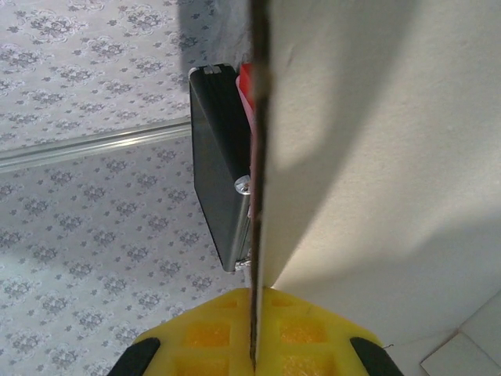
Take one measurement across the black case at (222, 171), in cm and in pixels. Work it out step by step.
Actual span ≈ 33.2 cm
Edge pixels: (217, 64), (228, 271)
Span in the image = √((228 - 217)² + (271 - 64)²) = 207 px
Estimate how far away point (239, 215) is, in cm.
36.7
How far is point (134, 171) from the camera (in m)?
0.80
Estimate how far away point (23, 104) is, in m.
0.57
